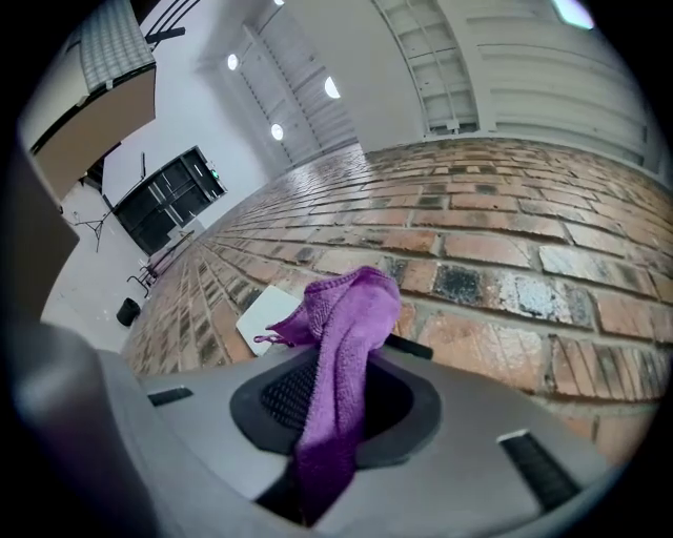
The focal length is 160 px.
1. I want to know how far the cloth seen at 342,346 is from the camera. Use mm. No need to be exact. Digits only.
89
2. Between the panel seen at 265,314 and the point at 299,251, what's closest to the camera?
panel seen at 265,314
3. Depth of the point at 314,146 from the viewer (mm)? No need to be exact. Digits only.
4116
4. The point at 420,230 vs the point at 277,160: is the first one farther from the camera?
no
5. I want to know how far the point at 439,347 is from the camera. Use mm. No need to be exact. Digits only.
109
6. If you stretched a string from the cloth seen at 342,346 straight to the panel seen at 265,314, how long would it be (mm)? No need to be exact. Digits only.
164
